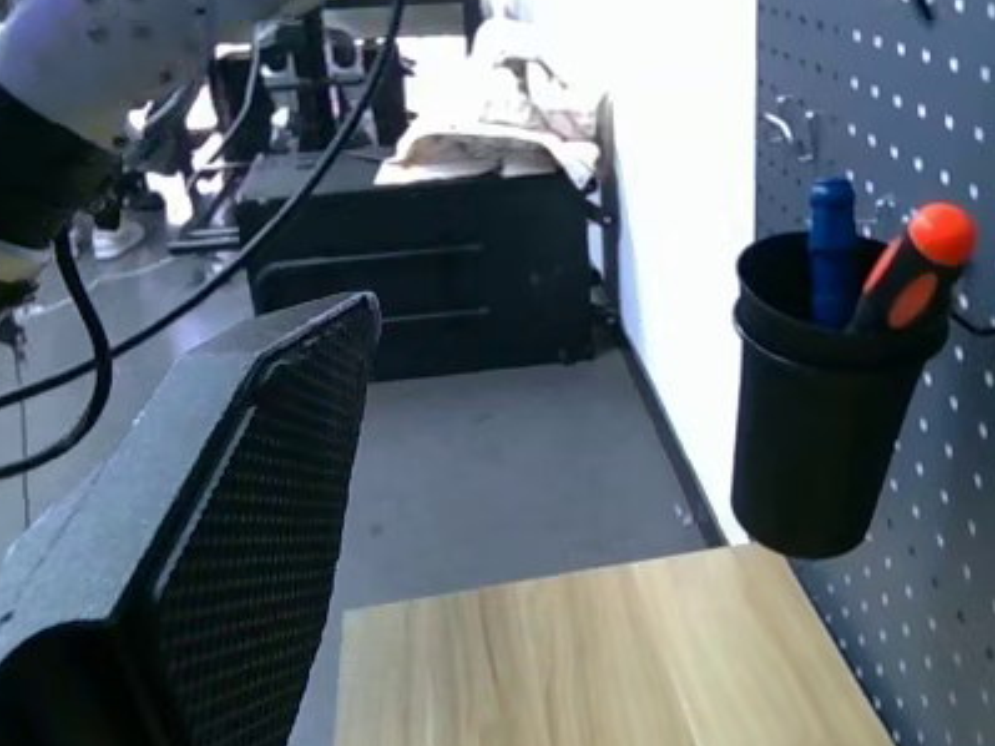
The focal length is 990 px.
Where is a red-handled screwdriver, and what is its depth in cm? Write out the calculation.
Pixel: (923, 260)
Endpoints: (883, 256), (949, 296)
Apparent size = √((949 − 883)² + (296 − 256)²) = 77 px
Actual size ≈ 2.5 cm
Distance = focal length × actual size ÷ apparent size = 990 × 2.5 ÷ 77 = 32.1 cm
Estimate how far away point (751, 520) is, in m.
0.400
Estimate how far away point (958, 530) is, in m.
0.437
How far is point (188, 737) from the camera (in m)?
0.062
